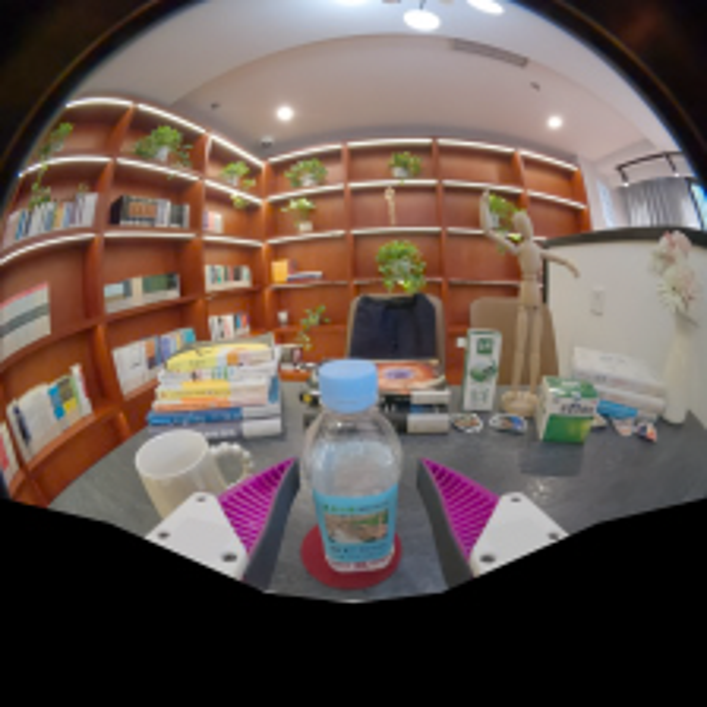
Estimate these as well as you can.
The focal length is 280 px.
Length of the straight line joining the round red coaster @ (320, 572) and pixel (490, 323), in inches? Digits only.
41.4
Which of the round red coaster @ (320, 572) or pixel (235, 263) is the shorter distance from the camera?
round red coaster @ (320, 572)
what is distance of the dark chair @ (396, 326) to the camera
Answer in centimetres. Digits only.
102.1
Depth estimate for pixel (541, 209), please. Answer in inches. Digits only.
74.9
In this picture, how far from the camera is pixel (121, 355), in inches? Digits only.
41.2
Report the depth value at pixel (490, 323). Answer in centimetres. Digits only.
100.4
